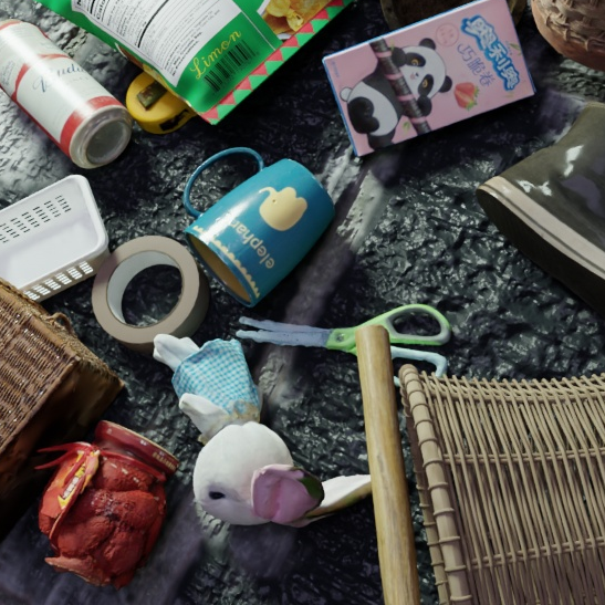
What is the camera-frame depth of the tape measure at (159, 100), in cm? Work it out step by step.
Edges: (129, 85), (179, 128)
True size across the view ~ 6.0 cm
Size in the image = sqrt((179 - 129)**2 + (128 - 85)**2) = 66 px
Focal length ~ 1010 px
Distance from the camera = focal length * true size / size in the image = 1010 * 6.0 / 66 = 91.8 cm
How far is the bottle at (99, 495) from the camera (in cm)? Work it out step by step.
Edges: (108, 421), (108, 585)
True size across the view ~ 12.1 cm
Size in the image = 585 - 421 = 164 px
Distance from the camera = focal length * true size / size in the image = 1010 * 12.1 / 164 = 74.5 cm
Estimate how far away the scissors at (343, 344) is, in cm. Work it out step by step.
Edges: (239, 320), (446, 359)
True size across the view ~ 16.6 cm
Size in the image = sqrt((446 - 239)**2 + (359 - 320)**2) = 211 px
Distance from the camera = focal length * true size / size in the image = 1010 * 16.6 / 211 = 79.5 cm
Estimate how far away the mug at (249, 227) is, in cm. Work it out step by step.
Edges: (205, 267), (306, 168)
True size across the view ~ 11.4 cm
Size in the image = sqrt((306 - 205)**2 + (267 - 168)**2) = 141 px
Distance from the camera = focal length * true size / size in the image = 1010 * 11.4 / 141 = 81.7 cm
